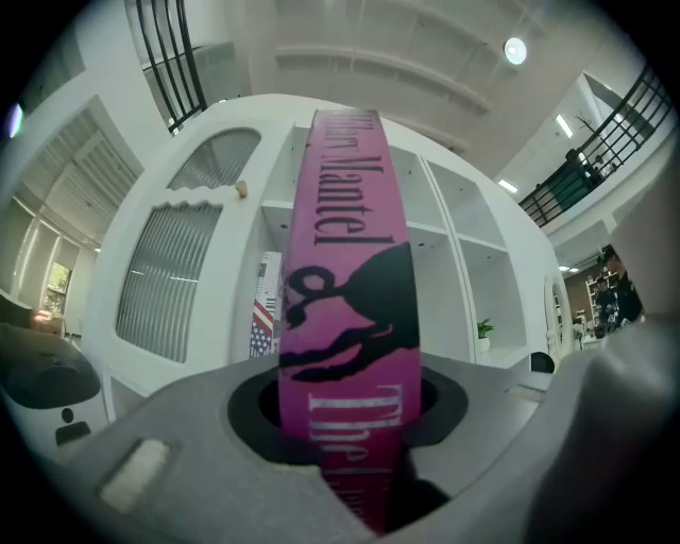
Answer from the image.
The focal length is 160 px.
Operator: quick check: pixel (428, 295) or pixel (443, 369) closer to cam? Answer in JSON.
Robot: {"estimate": "pixel (443, 369)"}
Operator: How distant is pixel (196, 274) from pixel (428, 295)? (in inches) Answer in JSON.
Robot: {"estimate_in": 18.3}
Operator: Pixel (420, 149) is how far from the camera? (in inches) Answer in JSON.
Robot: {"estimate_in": 37.2}
